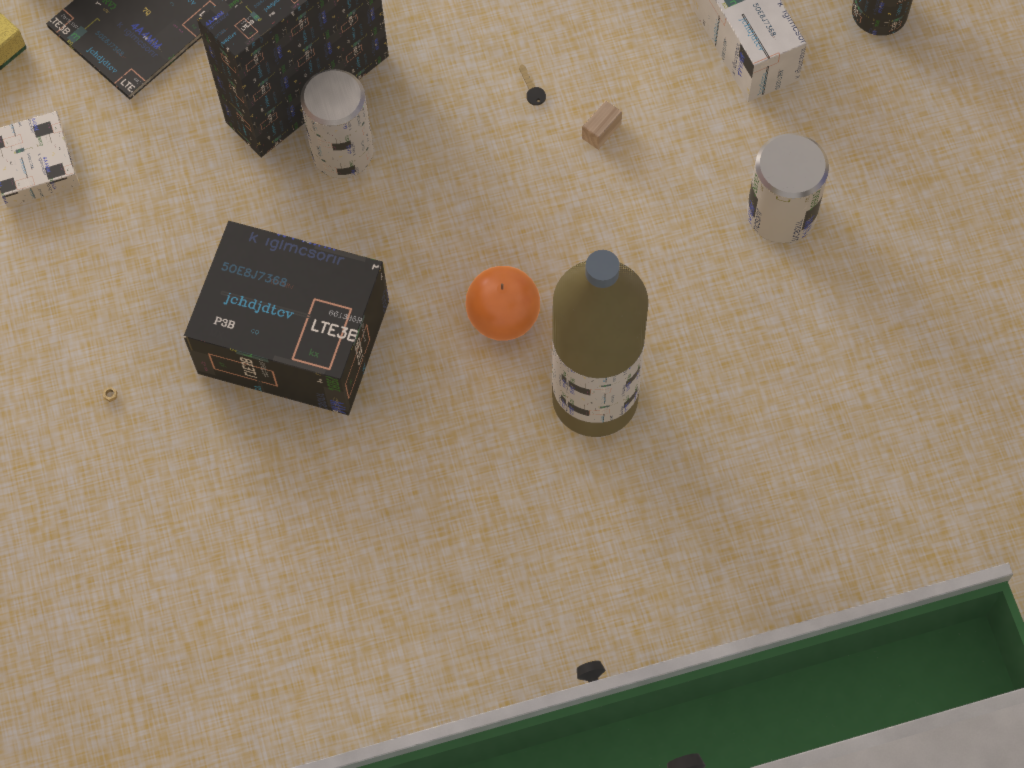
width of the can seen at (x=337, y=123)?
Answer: around 0.06m
